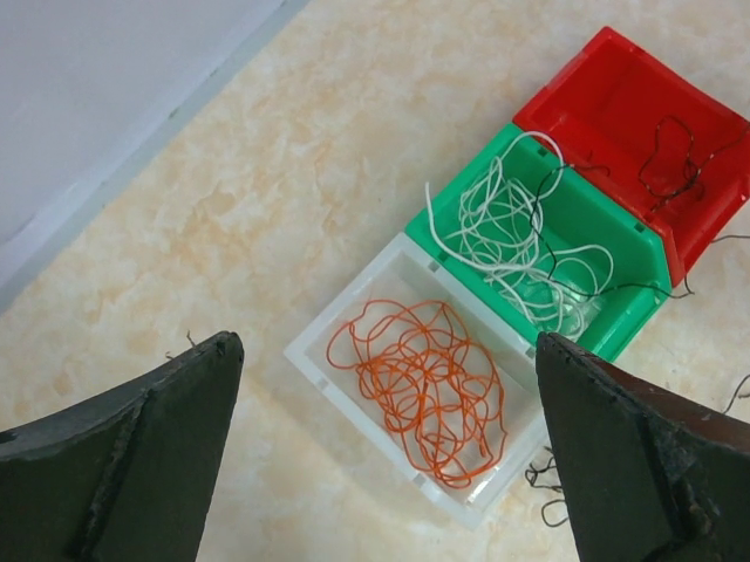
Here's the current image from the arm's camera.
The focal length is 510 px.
If this photo were placed immediately to the right of another photo, would the green plastic bin near (587, 219) be closer to the join than to this photo's outer edge? Answer in JSON.
=> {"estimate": "no"}
Drag the green plastic bin near (587, 219) horizontally toward the nearest side edge of the frame. Which of its sides is at the back, right or left? Answer in JSON.
=> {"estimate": "left"}
